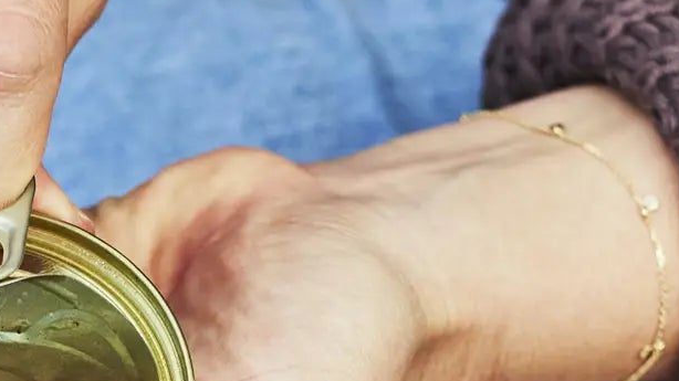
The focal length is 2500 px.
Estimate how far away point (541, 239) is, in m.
0.51
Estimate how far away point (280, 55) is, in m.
0.57
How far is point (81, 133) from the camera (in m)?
0.56
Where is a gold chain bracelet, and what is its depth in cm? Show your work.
Location: (653, 235)
Edges: (561, 124), (656, 362)
Size in pixels = sqrt((656 - 561)^2 + (362 - 124)^2) = 256 px
Real size ≈ 5.2 cm
Depth = focal length * real size / size in pixels = 2500 * 5.2 / 256 = 50.8 cm
